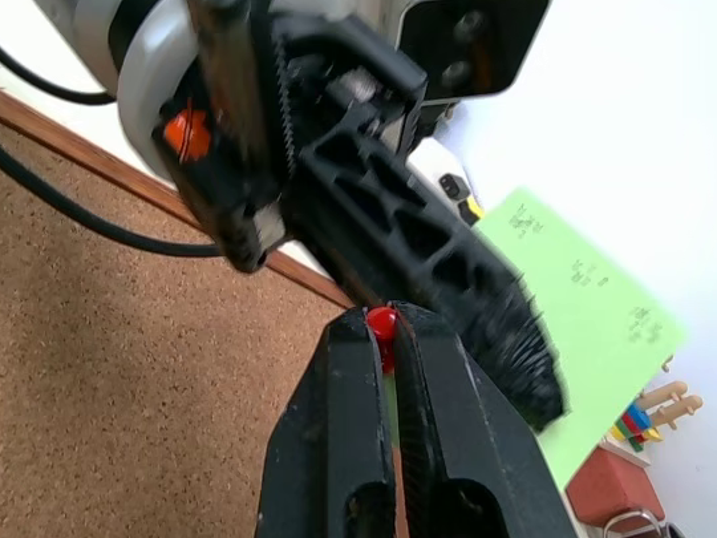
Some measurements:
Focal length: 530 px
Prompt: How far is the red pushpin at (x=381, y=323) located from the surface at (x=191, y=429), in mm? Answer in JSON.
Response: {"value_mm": 160}

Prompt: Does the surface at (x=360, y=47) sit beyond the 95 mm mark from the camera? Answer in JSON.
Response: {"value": true}

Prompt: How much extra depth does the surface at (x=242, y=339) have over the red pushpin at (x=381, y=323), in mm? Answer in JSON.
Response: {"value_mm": 182}

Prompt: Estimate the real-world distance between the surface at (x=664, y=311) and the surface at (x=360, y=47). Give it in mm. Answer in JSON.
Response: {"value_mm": 99}

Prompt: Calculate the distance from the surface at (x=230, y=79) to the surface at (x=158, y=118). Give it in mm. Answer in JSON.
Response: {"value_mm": 41}

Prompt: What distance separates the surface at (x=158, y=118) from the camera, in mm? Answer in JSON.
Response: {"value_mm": 122}

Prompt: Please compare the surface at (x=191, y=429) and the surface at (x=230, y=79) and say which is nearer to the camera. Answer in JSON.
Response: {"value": "surface at (x=230, y=79)"}

